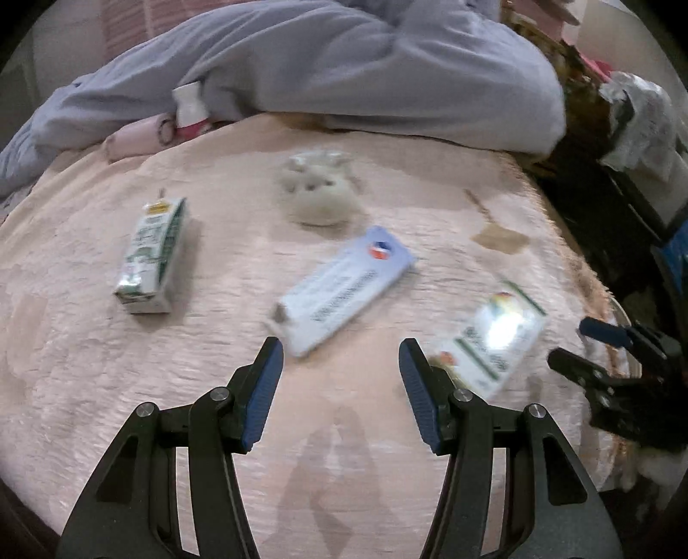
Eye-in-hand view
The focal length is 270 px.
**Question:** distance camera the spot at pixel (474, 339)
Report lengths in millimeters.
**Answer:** 154 millimeters

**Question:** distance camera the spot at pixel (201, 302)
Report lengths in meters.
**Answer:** 0.198 meters

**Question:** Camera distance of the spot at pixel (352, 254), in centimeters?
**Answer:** 20.8 centimeters

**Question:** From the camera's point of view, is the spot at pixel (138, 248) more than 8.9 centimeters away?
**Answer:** yes

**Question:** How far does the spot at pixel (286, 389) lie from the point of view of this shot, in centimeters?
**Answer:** 16.5 centimeters

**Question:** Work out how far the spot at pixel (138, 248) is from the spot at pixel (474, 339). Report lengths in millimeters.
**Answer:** 270 millimeters

